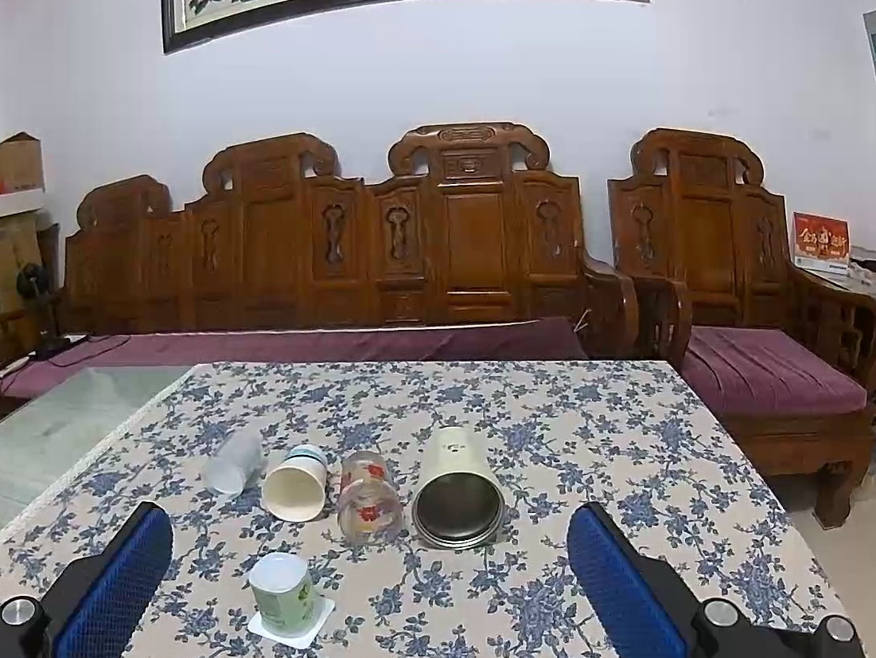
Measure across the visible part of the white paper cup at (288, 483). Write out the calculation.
True size ≈ 7.1 cm
Endpoints: (262, 483), (326, 483)
Size in the image = 326 - 262 = 64 px
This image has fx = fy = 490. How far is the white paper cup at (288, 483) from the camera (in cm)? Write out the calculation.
Depth = focal length * true size / size in the image = 490 * 7.1 / 64 = 54.4 cm
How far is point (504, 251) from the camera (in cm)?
148.1
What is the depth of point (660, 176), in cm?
130.5
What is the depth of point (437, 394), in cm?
80.8
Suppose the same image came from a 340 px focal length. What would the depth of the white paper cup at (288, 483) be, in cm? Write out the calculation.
Depth = focal length * true size / size in the image = 340 * 7.1 / 64 = 37.7 cm
